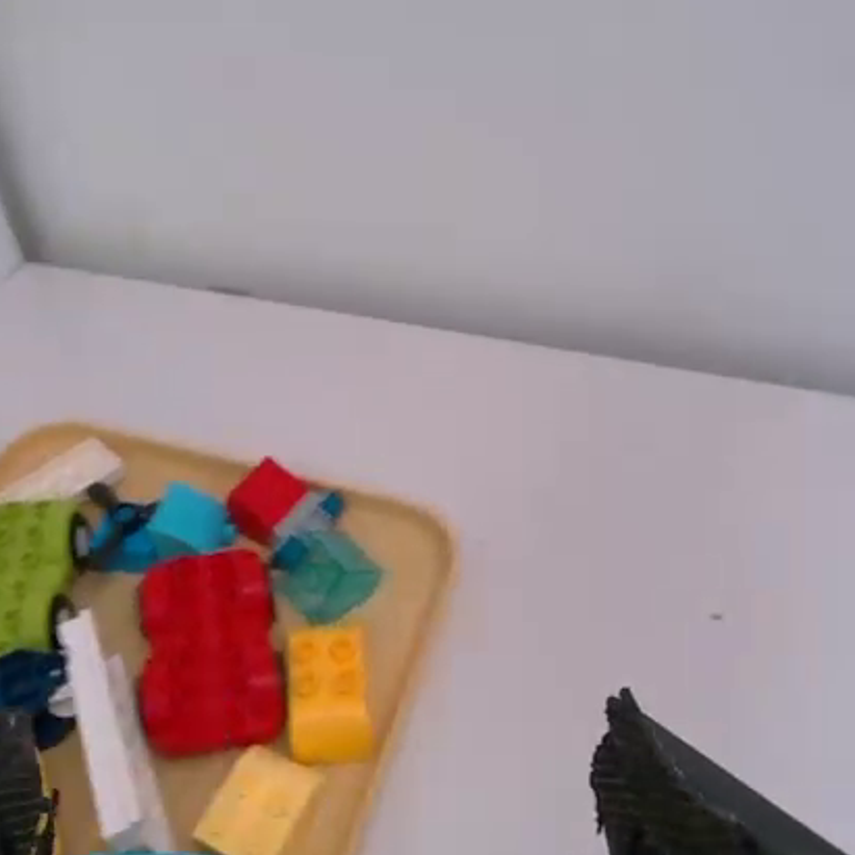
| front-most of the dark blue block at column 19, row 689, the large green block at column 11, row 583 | the dark blue block |
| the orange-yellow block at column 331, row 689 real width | 3.4 cm |
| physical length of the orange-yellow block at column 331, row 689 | 5.8 cm |
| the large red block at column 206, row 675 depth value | 34.3 cm |
